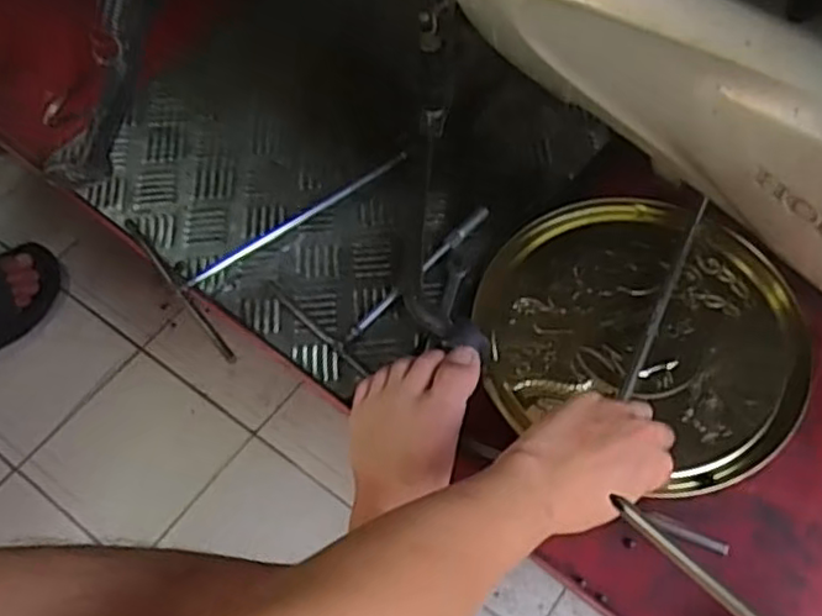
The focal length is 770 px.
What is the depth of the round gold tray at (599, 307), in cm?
62.4
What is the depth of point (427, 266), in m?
0.650
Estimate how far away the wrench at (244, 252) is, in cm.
67.6
